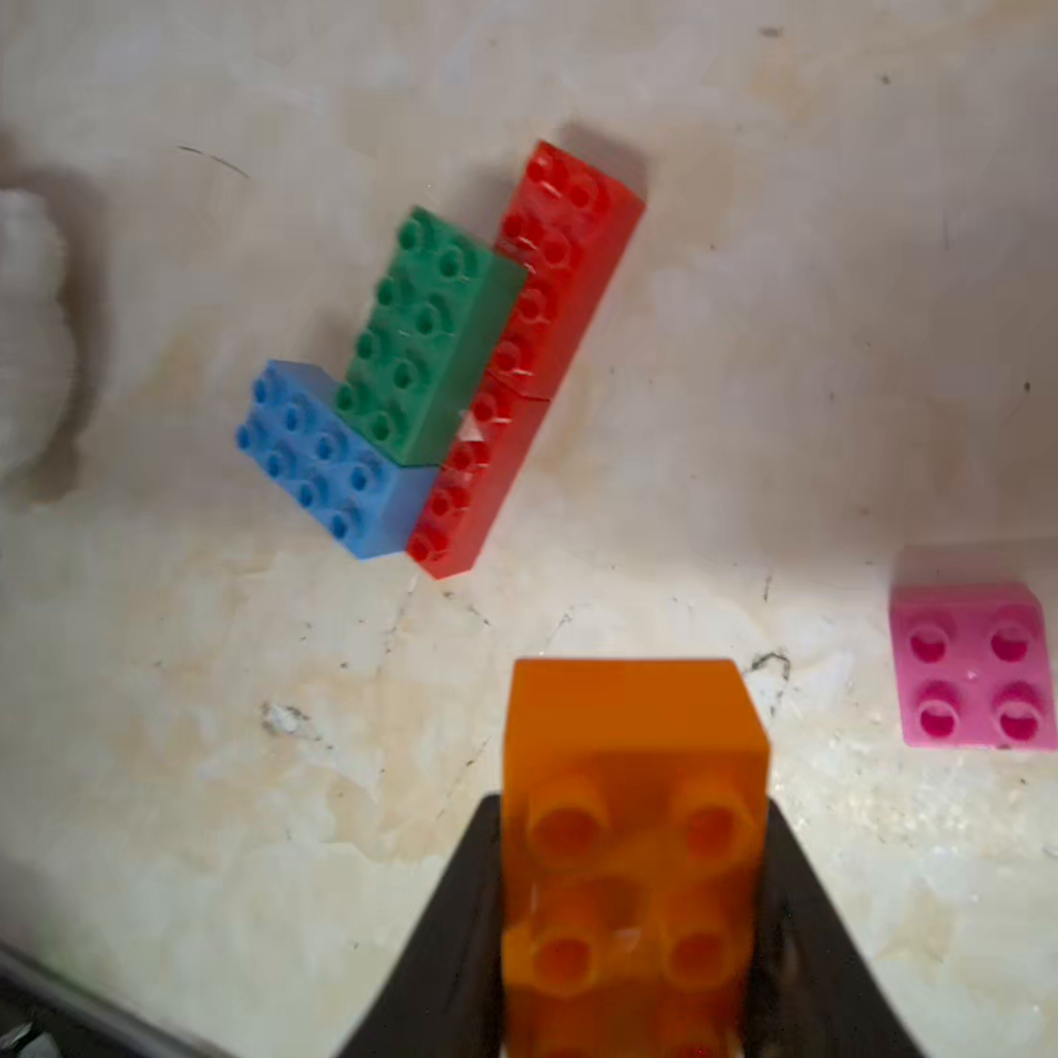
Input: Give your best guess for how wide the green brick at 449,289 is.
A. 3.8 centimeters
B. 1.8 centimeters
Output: A
